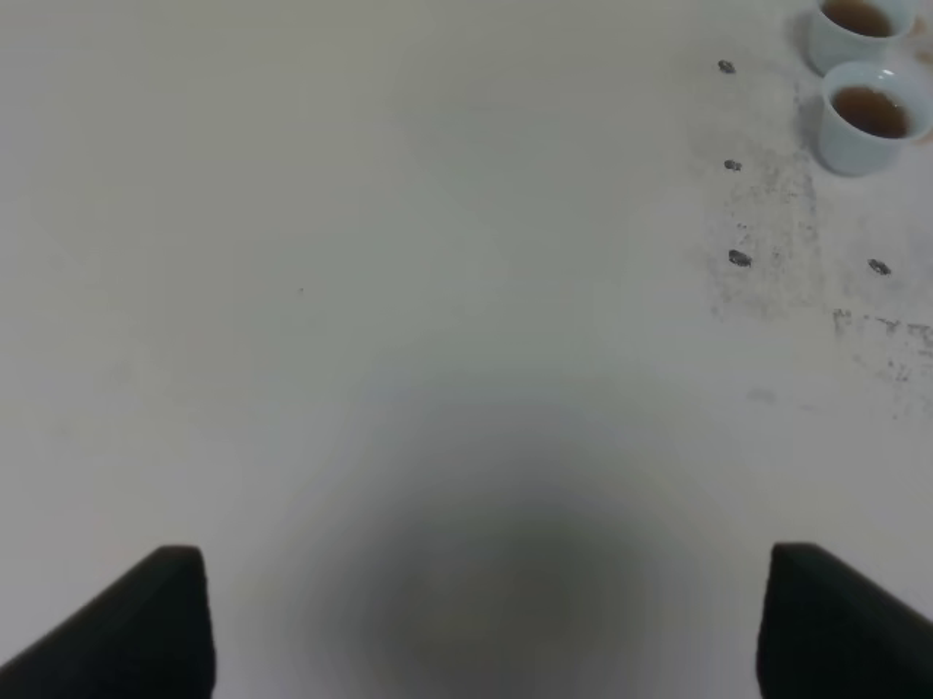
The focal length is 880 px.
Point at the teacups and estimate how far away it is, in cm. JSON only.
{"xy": [872, 112], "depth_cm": 48.4}
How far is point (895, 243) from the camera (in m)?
0.463
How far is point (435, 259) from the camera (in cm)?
42.8
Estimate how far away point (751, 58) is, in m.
0.529
